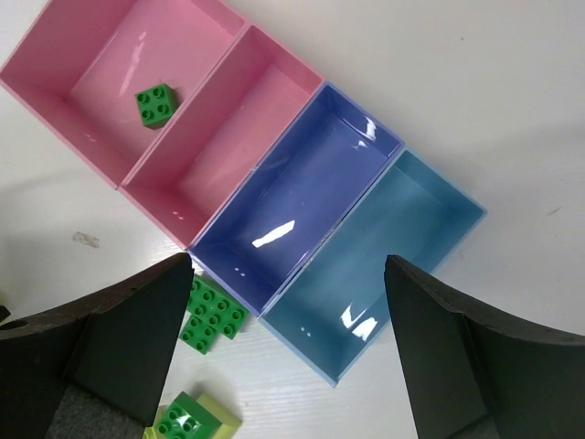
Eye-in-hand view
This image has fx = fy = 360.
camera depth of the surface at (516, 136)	313 mm
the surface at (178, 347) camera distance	351 mm
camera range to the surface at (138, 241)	356 mm
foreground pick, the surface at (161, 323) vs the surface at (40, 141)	The surface at (161, 323)
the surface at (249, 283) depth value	300 mm
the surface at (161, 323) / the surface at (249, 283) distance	182 mm
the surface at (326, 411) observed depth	333 mm
